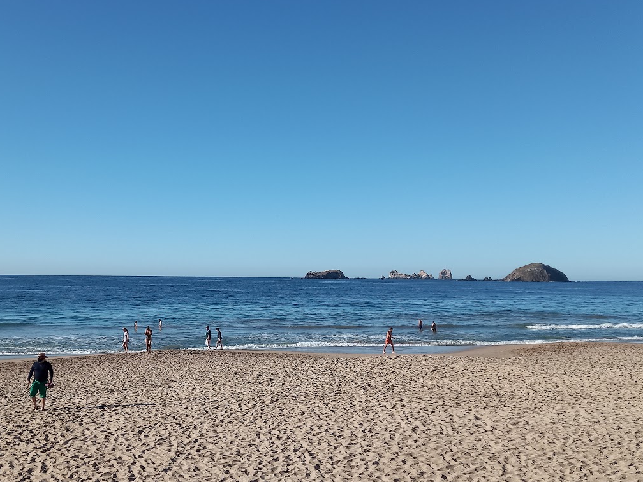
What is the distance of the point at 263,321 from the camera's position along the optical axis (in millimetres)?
48466

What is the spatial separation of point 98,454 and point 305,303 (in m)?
65.0

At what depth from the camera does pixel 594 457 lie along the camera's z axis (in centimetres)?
1019

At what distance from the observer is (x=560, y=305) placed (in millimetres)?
83009

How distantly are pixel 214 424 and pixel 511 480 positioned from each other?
610 centimetres

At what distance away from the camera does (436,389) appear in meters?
16.3

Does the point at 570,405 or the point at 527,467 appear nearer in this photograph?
the point at 527,467

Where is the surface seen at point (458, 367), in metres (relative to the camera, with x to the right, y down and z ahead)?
(5.16, 4.99, 20.82)

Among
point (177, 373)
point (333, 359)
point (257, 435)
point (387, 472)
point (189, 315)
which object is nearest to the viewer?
point (387, 472)

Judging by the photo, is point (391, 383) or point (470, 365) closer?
point (391, 383)

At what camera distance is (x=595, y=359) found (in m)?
26.7

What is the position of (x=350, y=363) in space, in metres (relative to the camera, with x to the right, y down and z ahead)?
(1.08, 5.05, 21.29)

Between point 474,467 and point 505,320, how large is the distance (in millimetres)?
47065

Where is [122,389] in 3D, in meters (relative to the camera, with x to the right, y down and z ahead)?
(-6.23, 4.69, 15.31)

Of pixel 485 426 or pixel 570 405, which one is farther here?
pixel 570 405

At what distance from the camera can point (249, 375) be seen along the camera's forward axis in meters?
18.3

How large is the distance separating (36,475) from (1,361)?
706 inches

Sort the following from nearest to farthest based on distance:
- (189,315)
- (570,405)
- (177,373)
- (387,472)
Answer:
(387,472), (570,405), (177,373), (189,315)

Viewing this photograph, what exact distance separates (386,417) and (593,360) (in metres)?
17.5

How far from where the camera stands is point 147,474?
8.30m

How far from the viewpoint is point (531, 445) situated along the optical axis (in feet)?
35.4

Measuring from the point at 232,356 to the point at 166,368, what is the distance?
4.97 metres

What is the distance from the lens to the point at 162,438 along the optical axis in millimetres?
10212
